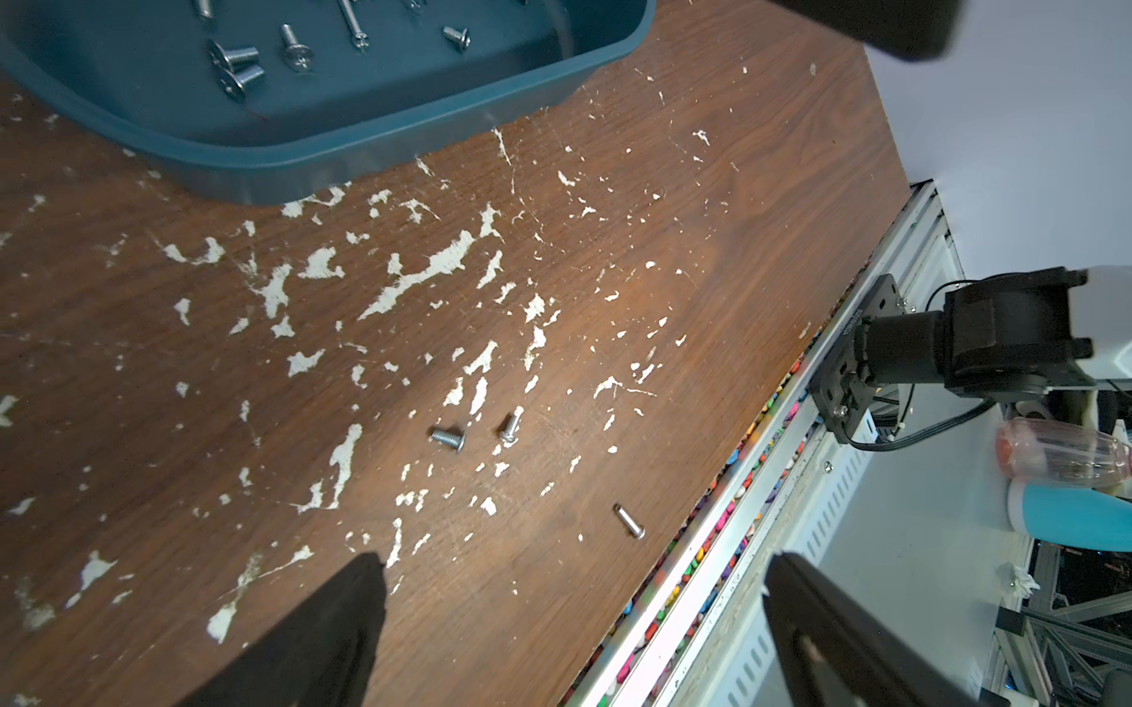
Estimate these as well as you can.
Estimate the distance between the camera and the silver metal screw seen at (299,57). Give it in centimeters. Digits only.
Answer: 17.3
